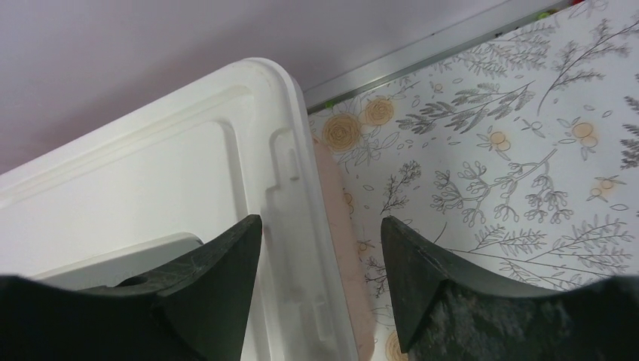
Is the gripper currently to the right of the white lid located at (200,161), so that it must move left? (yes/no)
yes
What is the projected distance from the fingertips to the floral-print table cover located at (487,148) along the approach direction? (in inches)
roughly 4.4 in
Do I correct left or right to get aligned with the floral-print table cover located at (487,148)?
right
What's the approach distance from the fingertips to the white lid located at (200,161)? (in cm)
roughly 4.1 cm
